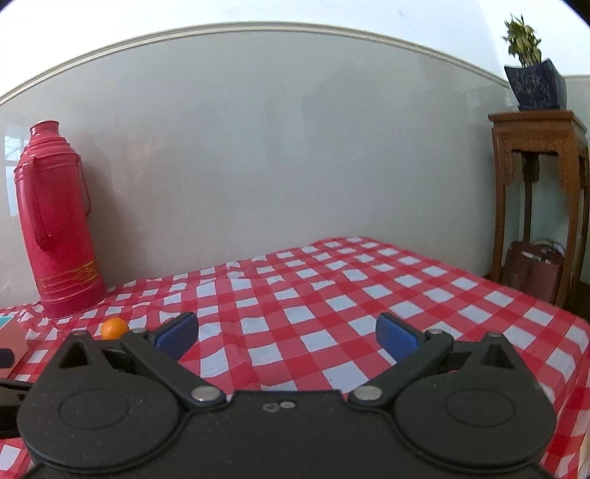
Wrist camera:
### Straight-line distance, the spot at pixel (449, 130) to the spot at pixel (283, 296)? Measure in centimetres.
73.8 cm

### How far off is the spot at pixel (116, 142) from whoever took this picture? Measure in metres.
0.462 m

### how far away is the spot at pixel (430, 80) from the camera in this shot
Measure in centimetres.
63.9 cm

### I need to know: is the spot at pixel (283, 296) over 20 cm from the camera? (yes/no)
yes

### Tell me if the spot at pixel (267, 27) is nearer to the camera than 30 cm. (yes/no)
no

